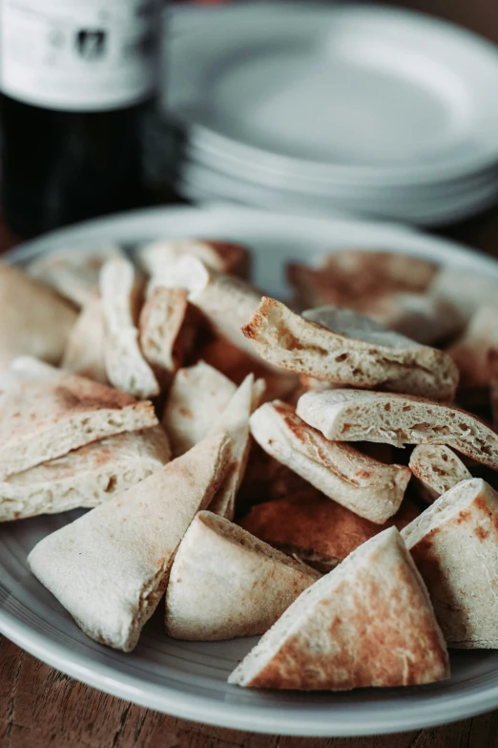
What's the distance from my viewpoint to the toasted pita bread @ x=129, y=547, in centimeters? 44.5 cm
